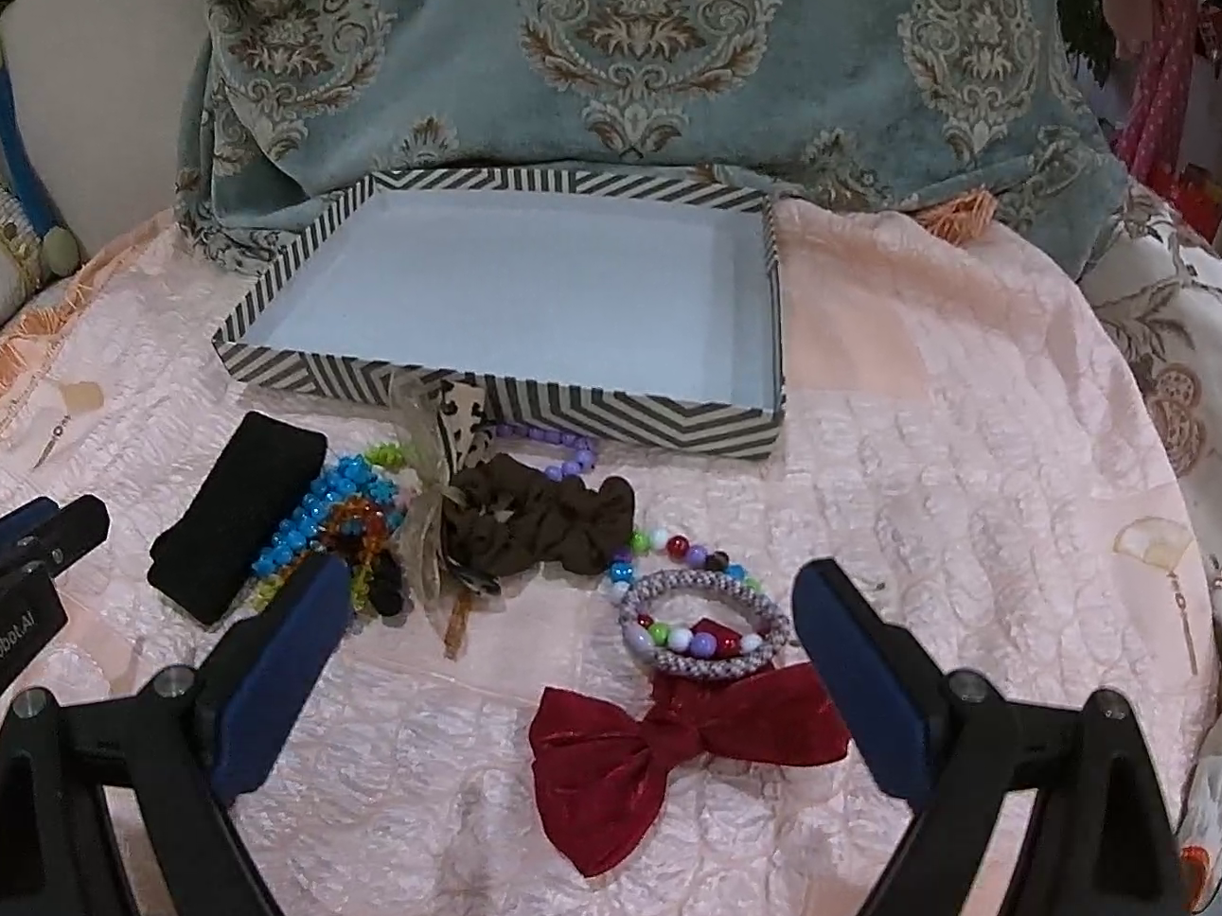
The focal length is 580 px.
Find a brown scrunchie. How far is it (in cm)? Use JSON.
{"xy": [572, 523], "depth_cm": 23.2}
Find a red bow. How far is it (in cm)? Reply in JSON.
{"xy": [603, 767], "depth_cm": 15.6}
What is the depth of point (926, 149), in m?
0.41
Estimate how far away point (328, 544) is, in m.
0.24
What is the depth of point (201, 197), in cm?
48.5
